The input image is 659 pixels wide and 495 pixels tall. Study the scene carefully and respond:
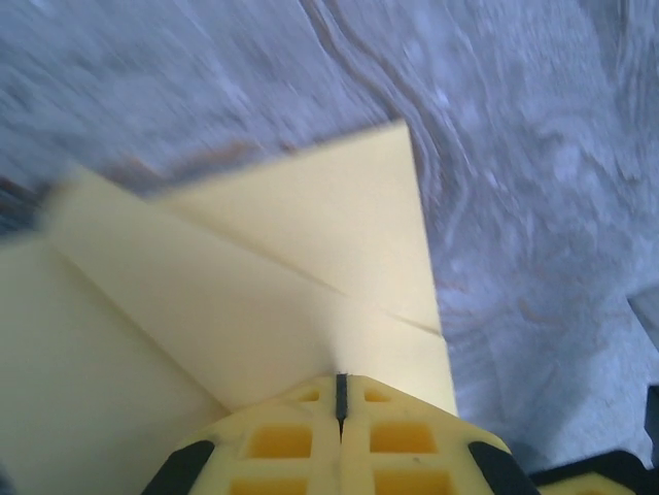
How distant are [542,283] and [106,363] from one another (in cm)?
15.2

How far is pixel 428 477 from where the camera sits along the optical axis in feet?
0.184

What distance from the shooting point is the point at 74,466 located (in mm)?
64

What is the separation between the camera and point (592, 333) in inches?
7.81

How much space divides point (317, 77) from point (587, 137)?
0.143 m

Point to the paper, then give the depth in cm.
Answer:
(257, 309), 8.1 cm

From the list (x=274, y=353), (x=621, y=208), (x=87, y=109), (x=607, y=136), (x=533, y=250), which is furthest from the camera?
(x=621, y=208)

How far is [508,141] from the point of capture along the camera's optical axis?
0.134 metres

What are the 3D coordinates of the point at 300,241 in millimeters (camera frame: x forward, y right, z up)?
(86, -7, 1)

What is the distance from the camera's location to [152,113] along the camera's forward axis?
0.066 meters

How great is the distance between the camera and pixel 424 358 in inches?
4.59

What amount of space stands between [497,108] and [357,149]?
0.062 meters

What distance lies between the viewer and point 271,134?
0.080 m

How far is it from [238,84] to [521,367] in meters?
0.143

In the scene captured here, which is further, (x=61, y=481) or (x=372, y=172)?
(x=372, y=172)

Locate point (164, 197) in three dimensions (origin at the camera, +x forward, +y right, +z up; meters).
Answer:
(0.069, -0.029, 0.009)

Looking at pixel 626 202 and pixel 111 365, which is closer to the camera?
pixel 111 365

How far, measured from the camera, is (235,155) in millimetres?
76
